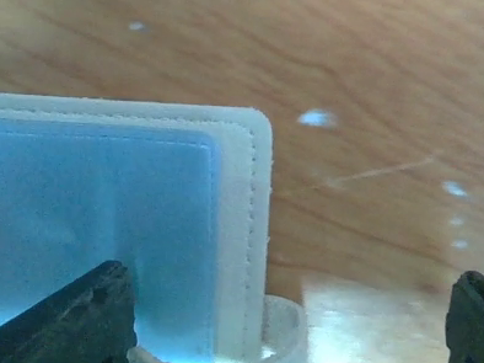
Along the direction of approach, how far does the card holder near 35,190 lie ahead of the tips?
The gripper's remaining advance to be level with the card holder near 35,190 is 0.7 cm.
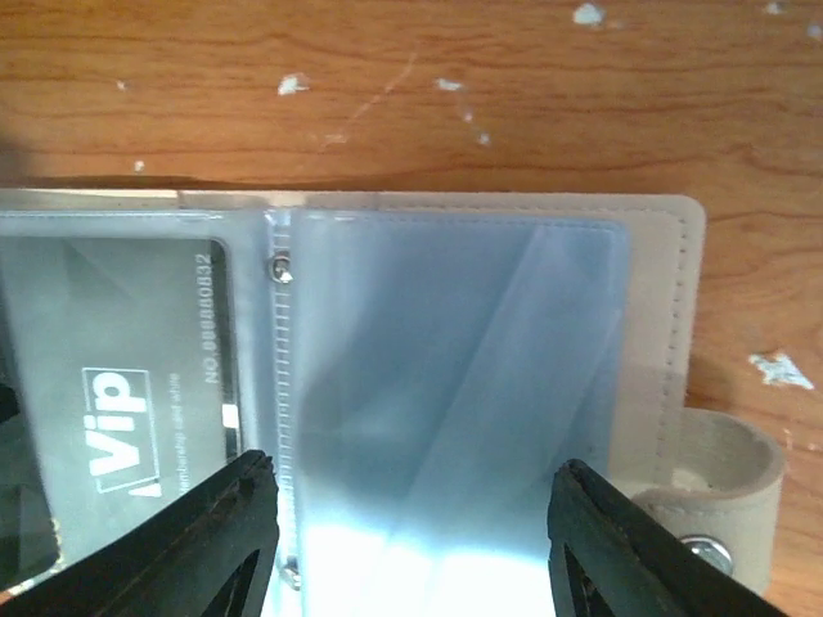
Along the direction of approach, how far does the black credit card lie ahead of the tips?
The gripper's remaining advance to be level with the black credit card is 2.0 cm.
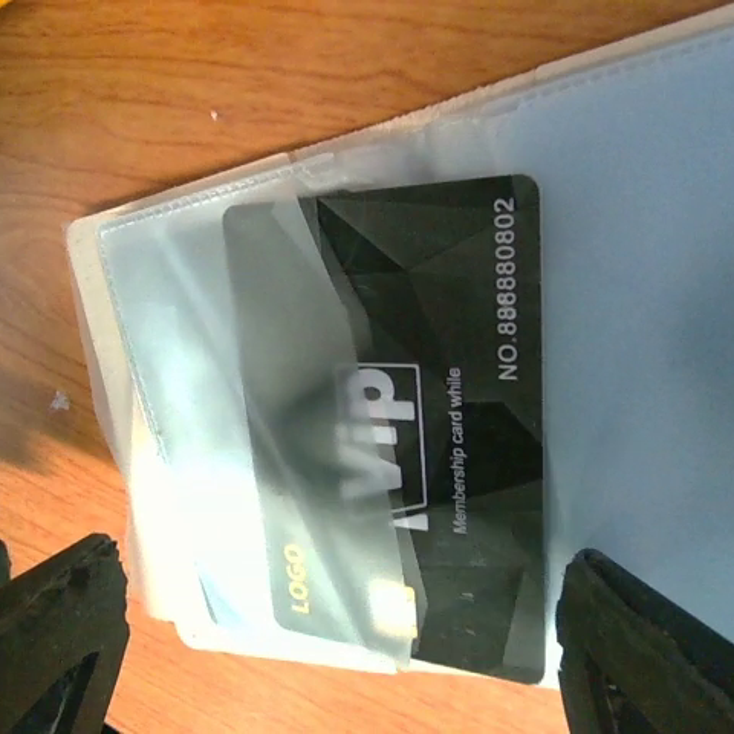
Along the direction of approach, how far does the black VIP card near 436,260 lie ahead of the tips?
The gripper's remaining advance to be level with the black VIP card near 436,260 is 2.0 cm.
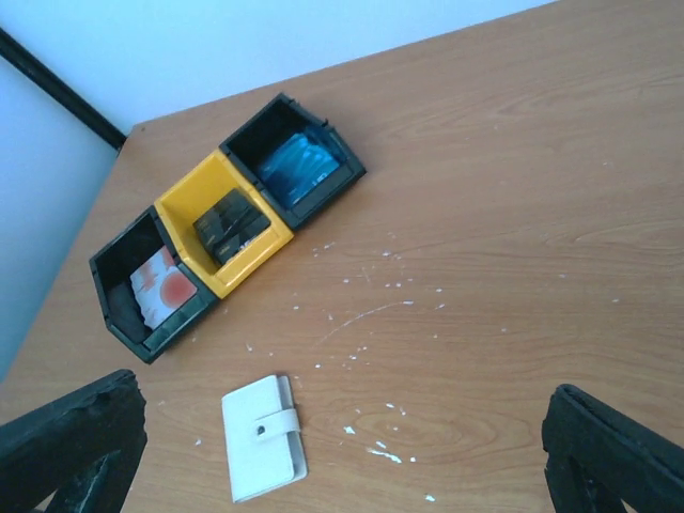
Along the direction of approach, how far does the card holder near 267,460 lie ahead of the tips?
The gripper's remaining advance to be level with the card holder near 267,460 is 19.2 cm.
